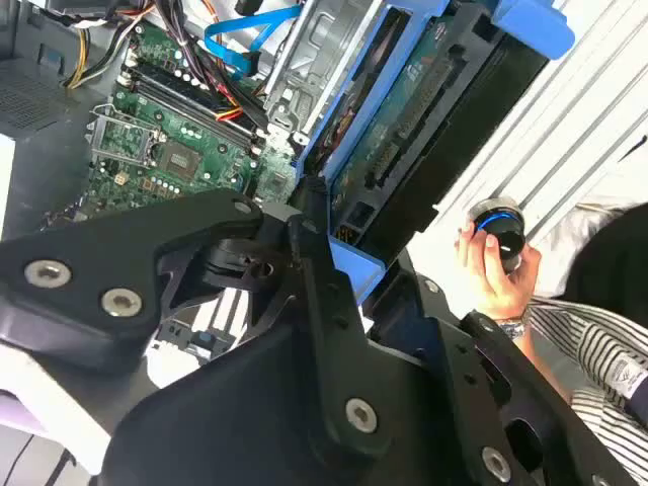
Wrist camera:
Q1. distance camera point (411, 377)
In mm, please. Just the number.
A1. 85

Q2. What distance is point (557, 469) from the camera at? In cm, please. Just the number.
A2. 8.1

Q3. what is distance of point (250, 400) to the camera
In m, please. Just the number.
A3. 0.065

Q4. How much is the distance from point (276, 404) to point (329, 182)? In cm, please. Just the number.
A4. 10.0

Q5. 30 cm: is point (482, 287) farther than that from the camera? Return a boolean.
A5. True

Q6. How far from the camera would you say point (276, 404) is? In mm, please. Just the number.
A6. 66

